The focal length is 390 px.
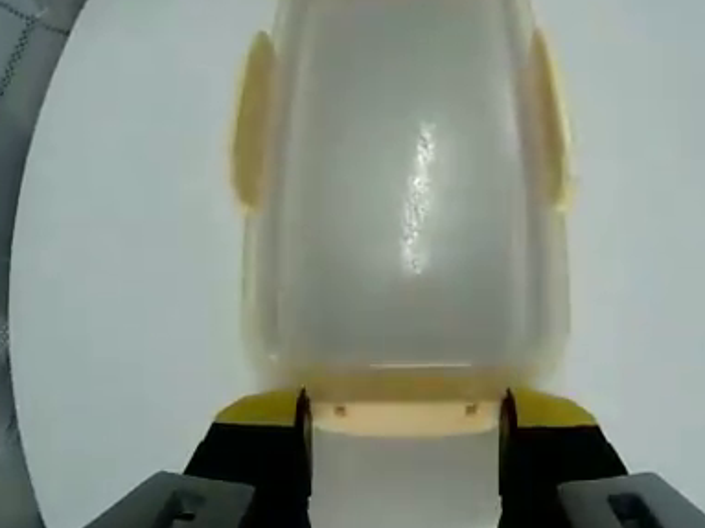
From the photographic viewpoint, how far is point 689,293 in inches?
4.46

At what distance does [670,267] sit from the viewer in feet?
0.38

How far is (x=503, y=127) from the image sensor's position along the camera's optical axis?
0.13 m

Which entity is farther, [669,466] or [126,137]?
[126,137]

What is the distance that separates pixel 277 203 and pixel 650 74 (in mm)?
173

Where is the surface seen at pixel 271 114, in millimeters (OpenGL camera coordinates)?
(-32, 57, -141)

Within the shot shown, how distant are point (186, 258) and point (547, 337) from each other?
0.14 metres

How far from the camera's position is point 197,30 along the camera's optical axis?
0.507 feet

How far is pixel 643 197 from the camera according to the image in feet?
0.39

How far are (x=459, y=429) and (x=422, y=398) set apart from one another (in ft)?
0.05

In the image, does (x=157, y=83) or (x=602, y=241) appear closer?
(x=602, y=241)

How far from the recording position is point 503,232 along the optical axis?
0.411 ft

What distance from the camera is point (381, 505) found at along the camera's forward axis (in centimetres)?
12.4

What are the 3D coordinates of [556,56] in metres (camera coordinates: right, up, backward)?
(0.084, 0.086, -0.129)

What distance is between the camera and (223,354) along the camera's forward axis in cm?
13.7

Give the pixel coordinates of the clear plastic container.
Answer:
(409,179)

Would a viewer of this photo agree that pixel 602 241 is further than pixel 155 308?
No
